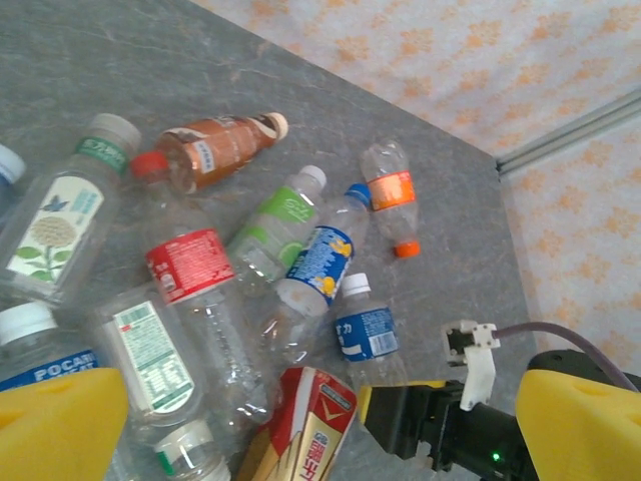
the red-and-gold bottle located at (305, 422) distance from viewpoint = 32.0 cm
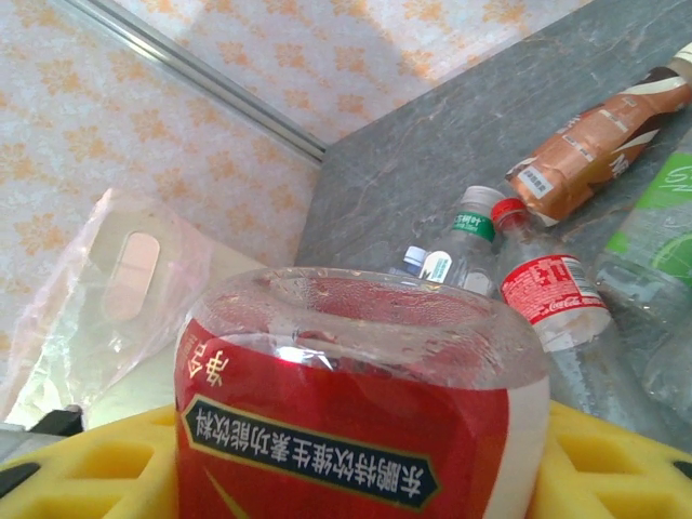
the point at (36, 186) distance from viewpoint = 54.9 cm
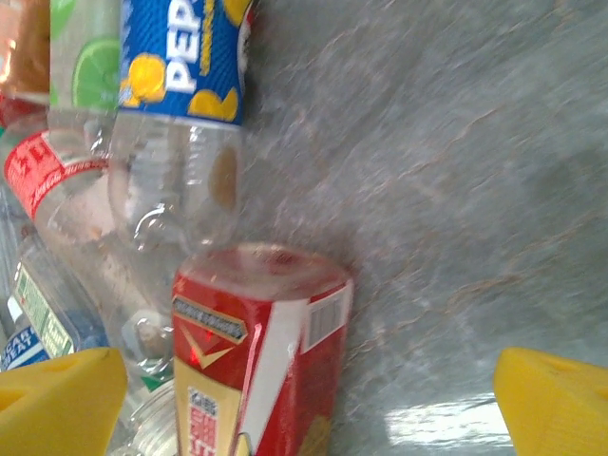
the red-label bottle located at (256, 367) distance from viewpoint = 12.9 cm
